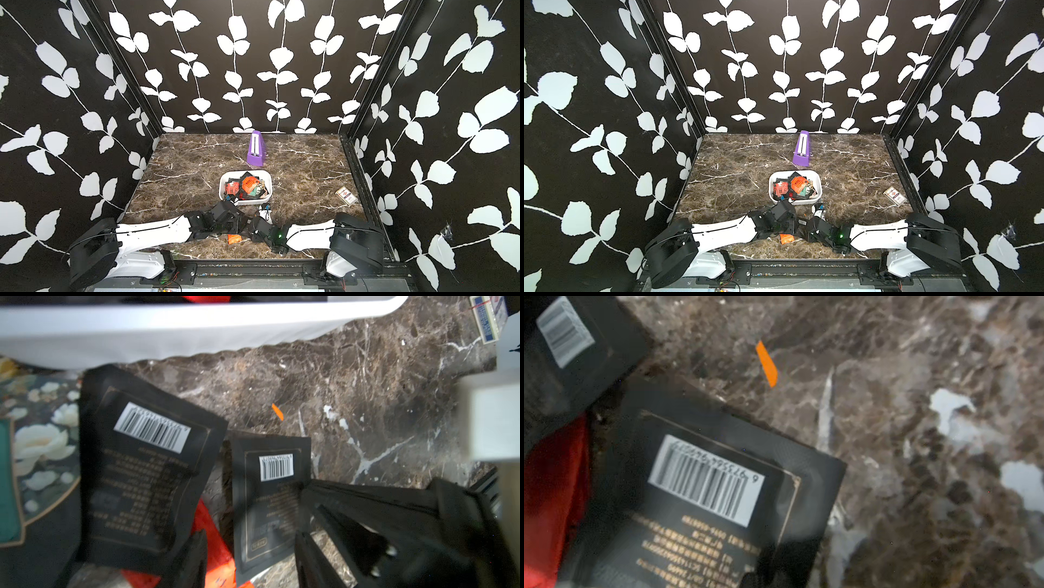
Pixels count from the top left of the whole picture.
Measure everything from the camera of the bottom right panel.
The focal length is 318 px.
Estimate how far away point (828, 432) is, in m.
0.097
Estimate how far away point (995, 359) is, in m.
0.082
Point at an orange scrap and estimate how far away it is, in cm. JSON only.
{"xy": [766, 364], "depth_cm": 10.6}
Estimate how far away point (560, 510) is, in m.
0.119
